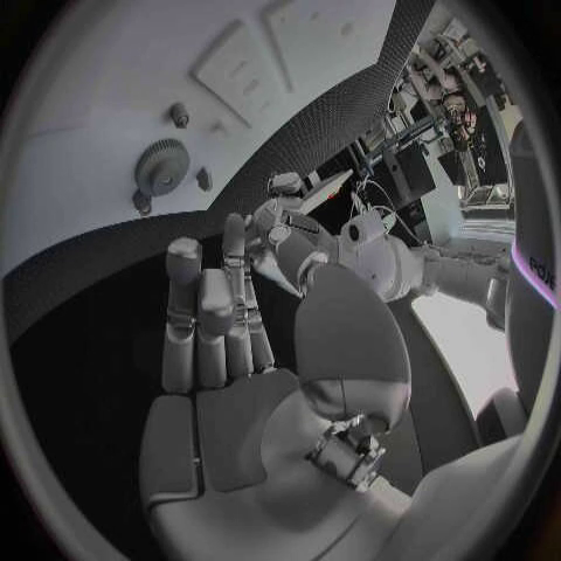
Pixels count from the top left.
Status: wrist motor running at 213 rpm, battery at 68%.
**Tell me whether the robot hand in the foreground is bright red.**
No, the hand in the foreground is grey.

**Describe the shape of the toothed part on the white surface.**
It is round, with teeth around its edge.

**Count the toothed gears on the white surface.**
One gear.

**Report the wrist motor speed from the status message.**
213 rpm

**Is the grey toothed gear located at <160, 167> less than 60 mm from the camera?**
No

